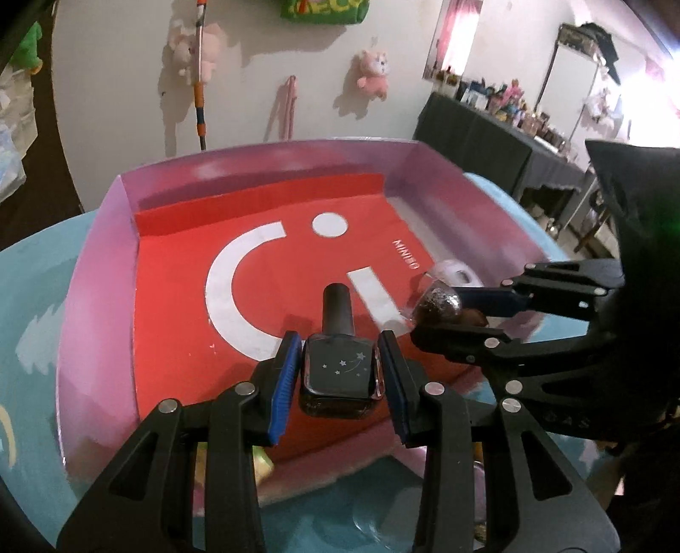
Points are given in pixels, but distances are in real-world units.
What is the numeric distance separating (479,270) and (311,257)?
16.6 cm

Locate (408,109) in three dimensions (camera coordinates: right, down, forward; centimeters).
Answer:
(38.6, -87.9, 119.0)

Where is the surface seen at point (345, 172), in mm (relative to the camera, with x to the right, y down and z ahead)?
(9, -103, 260)

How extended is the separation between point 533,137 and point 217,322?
67.40 inches

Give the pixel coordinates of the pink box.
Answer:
(98,272)

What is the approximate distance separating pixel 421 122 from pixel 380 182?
1.308 meters

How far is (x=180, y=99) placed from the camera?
733 mm

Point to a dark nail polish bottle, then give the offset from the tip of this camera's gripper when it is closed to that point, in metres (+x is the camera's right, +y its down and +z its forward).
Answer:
[339, 373], offset (0.001, 0.008, -0.027)

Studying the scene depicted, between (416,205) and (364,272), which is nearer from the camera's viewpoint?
(364,272)

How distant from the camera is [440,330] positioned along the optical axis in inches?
4.87

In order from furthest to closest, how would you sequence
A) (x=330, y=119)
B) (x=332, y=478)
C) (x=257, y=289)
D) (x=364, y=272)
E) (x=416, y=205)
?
(x=330, y=119) → (x=416, y=205) → (x=364, y=272) → (x=257, y=289) → (x=332, y=478)

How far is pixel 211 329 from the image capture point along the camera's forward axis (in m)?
0.157

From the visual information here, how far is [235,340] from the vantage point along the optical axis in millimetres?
156

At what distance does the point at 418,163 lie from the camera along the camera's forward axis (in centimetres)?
27.6

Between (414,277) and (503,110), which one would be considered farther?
(503,110)

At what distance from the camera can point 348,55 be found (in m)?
0.863

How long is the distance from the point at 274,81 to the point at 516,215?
101.9 cm

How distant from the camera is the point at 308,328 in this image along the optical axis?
17.2 centimetres

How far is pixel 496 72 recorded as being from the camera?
108.5 centimetres
